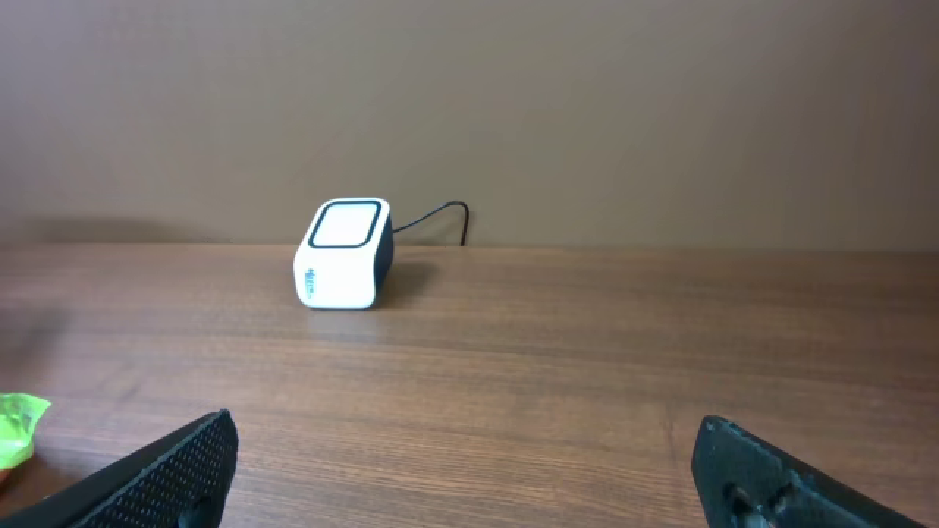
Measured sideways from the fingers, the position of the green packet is 11.6 inches to the left.
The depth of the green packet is 12.5 inches.
